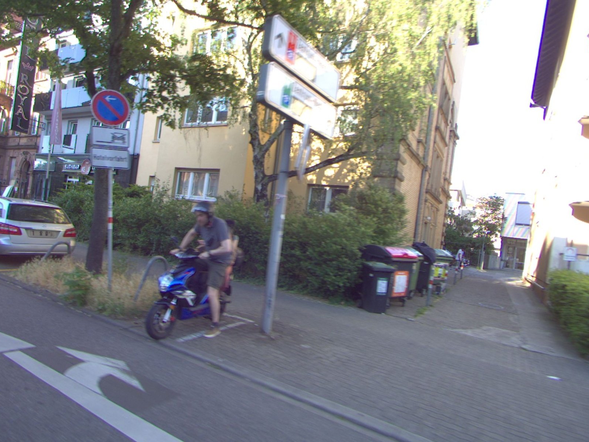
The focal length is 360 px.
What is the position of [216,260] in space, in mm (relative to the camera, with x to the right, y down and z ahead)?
(-1091, 531, 5011)

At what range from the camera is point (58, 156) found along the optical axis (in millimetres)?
21376

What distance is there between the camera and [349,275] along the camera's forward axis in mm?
8260

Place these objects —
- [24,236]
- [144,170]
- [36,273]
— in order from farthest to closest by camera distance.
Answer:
1. [144,170]
2. [24,236]
3. [36,273]

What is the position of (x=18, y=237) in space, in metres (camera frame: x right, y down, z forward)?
(-6.10, 0.36, 7.77)

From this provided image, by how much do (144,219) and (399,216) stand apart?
819cm

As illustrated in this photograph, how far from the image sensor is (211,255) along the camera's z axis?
487cm

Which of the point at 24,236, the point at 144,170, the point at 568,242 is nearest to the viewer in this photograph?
the point at 24,236

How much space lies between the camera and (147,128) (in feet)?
64.5

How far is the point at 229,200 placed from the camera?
45.3 feet

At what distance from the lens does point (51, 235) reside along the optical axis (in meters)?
8.29

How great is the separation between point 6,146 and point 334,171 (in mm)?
28027

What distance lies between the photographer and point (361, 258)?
8468 millimetres

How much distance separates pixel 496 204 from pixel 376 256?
114ft

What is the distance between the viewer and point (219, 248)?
4.96 metres

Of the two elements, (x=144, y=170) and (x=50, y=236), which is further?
(x=144, y=170)

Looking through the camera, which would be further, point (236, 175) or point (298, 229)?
point (236, 175)

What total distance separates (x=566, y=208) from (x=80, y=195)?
1836 centimetres

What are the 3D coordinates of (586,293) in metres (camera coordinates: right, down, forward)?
(5.62, 1.35, 7.21)

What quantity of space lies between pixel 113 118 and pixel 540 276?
16.8 meters

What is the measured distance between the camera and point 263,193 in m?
12.0

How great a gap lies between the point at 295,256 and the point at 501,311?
6.36m

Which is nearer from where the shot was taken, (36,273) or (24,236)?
(36,273)
